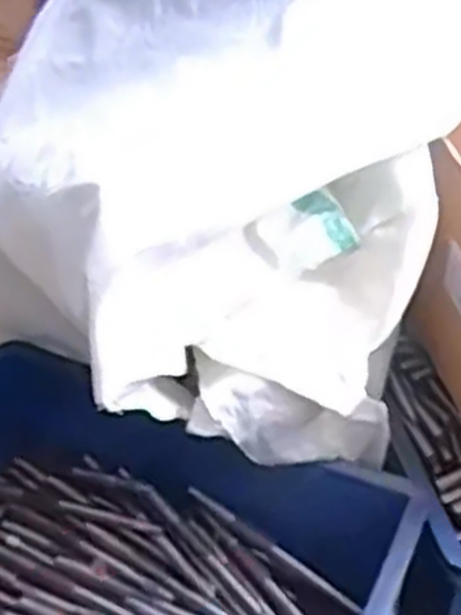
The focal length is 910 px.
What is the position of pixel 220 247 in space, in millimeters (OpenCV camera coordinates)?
(-7, -41, 617)

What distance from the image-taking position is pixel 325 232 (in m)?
0.66

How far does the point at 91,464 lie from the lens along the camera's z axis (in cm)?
83.0

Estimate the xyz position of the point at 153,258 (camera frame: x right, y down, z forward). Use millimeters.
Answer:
(-48, -30, 572)

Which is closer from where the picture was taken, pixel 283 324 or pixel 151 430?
pixel 283 324

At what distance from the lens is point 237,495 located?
0.86 metres

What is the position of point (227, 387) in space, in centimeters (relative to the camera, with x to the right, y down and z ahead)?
(-0.2, 5.4, 62.6)

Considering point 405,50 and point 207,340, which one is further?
point 405,50

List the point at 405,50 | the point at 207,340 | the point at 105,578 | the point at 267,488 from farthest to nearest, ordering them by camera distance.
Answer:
1. the point at 267,488
2. the point at 105,578
3. the point at 405,50
4. the point at 207,340

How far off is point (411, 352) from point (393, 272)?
0.736 feet

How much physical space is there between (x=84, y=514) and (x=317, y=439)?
21.8 cm

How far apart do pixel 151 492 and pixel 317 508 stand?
0.635 feet

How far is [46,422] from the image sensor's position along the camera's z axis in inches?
31.82

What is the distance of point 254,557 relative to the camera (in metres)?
0.77

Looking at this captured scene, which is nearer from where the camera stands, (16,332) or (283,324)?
(283,324)

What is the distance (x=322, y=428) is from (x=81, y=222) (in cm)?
23.1

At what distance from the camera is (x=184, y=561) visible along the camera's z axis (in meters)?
0.75

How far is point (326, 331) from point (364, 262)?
5.7 cm

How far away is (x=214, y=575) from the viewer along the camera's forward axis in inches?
29.21

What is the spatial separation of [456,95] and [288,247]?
0.20 m

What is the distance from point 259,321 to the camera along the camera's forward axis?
636 mm

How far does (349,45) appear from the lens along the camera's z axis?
26.91 inches

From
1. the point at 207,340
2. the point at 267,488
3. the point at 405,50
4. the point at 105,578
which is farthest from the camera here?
the point at 267,488
